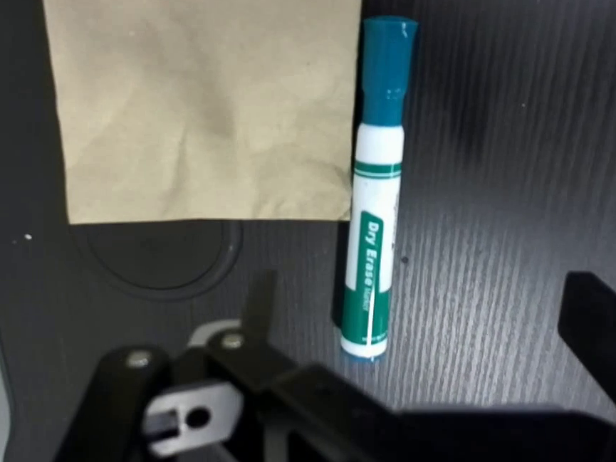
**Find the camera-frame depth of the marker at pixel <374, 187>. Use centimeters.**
about 18.9 cm

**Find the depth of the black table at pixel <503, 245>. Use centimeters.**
about 21.8 cm

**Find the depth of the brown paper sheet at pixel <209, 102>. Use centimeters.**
about 19.4 cm

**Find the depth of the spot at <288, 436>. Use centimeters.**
about 9.3 cm

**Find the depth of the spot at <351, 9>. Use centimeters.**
about 18.0 cm

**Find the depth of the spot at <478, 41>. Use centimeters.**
about 18.8 cm

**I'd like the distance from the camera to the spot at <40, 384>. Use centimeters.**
about 25.4 cm

